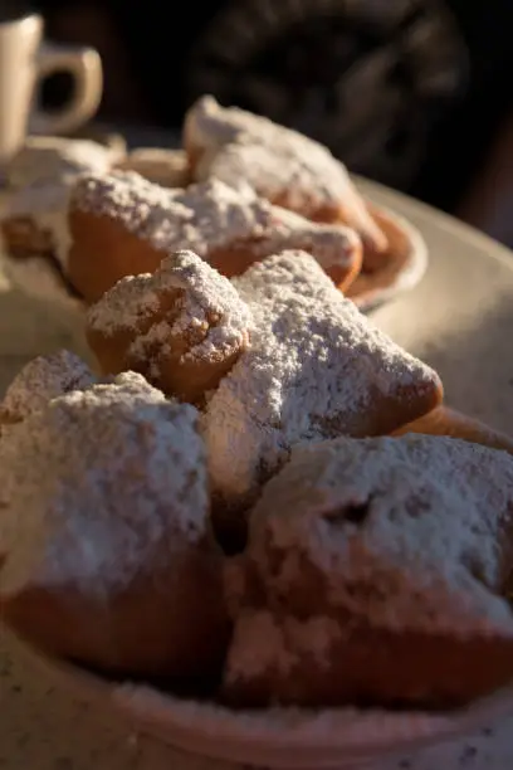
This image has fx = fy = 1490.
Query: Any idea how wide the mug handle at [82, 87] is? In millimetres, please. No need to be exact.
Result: 31
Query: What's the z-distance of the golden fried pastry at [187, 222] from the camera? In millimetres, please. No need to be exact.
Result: 530
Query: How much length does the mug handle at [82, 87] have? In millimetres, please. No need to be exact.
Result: 45
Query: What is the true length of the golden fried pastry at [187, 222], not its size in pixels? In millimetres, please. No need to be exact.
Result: 102
